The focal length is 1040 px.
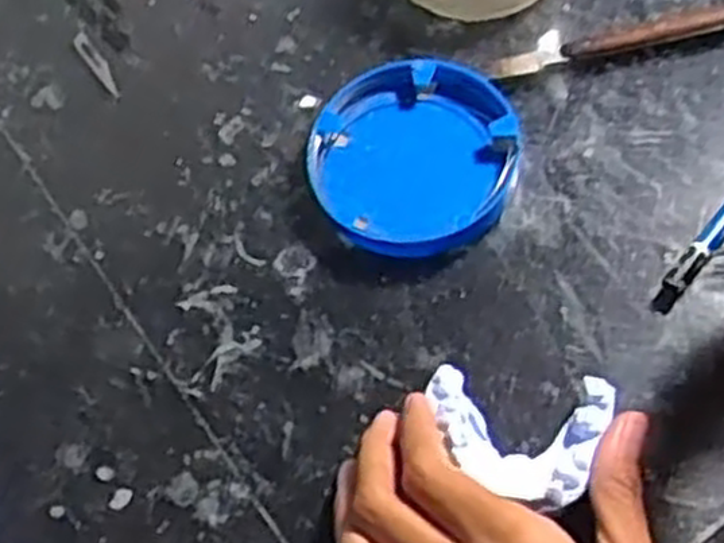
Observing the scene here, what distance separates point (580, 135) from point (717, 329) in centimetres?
9.1

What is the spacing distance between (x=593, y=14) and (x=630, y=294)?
0.124m

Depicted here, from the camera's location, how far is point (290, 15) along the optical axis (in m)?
0.442

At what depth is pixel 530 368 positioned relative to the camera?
0.361m

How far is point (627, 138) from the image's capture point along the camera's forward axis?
0.388 meters

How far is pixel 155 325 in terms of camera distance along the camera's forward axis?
391 millimetres

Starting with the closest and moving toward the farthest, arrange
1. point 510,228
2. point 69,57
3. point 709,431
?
point 709,431
point 510,228
point 69,57

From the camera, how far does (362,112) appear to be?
1.344ft

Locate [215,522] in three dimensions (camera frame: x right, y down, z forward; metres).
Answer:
(-0.050, 0.085, 0.354)

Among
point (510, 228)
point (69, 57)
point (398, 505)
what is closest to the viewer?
point (398, 505)

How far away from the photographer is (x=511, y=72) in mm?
404

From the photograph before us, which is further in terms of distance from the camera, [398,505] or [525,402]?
[525,402]

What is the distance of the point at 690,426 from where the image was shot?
1.123 ft

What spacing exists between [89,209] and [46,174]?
0.090 ft

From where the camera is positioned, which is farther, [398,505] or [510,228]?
[510,228]

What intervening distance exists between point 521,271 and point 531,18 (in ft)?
0.370

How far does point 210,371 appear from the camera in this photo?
380 mm

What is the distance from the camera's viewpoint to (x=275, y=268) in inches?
15.40

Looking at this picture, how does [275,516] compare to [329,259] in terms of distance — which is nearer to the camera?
[275,516]

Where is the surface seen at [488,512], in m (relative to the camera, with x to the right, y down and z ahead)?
(0.036, 0.069, 0.293)

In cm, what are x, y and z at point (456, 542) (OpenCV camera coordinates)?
(2.7, 7.8, 29.7)

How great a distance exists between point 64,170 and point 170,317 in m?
0.086

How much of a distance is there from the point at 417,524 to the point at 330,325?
0.097 meters
